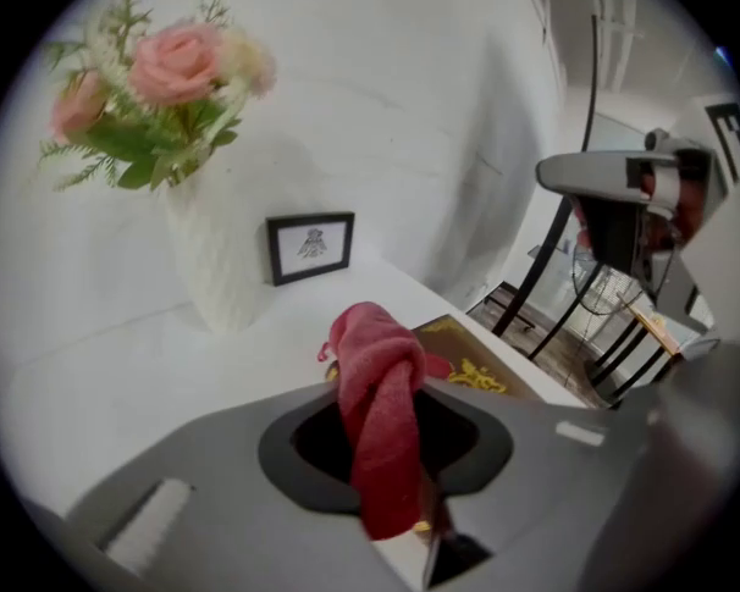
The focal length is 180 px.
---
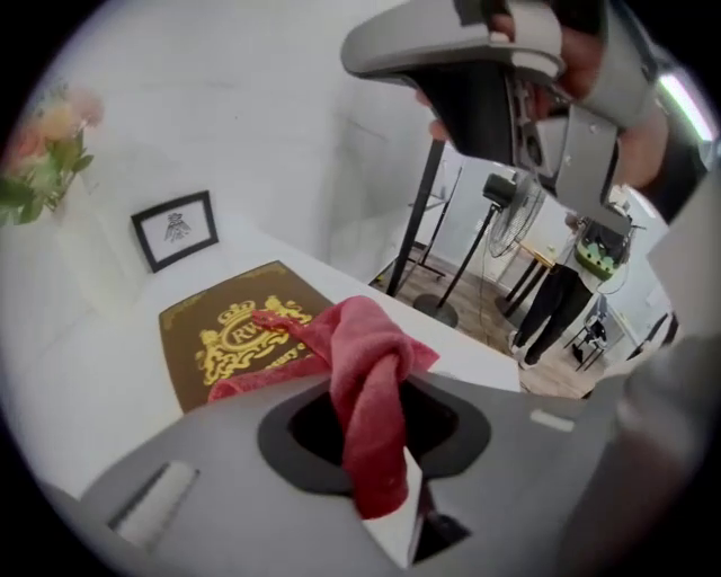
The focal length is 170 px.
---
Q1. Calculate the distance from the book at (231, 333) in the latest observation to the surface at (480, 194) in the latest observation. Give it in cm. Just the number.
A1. 238.8

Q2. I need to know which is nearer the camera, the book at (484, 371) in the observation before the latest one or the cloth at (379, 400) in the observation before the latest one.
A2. cloth

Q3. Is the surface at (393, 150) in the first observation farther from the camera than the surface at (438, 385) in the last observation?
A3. Yes

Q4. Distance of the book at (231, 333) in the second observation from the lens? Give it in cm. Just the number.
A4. 11.5

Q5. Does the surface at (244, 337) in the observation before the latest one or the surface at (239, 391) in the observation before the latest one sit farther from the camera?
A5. surface at (244, 337) in the observation before the latest one

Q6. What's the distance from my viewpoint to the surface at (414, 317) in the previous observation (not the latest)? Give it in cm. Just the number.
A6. 27.7

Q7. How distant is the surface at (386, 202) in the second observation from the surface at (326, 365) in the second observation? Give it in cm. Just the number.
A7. 103.9

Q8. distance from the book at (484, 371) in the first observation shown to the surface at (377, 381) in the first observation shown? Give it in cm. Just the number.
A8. 12.4

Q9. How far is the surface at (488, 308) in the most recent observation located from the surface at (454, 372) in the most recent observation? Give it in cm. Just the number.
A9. 188.1

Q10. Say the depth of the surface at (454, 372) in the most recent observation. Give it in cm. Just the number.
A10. 17.4

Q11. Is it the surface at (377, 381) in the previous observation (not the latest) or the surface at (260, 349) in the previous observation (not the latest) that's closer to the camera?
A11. surface at (377, 381) in the previous observation (not the latest)

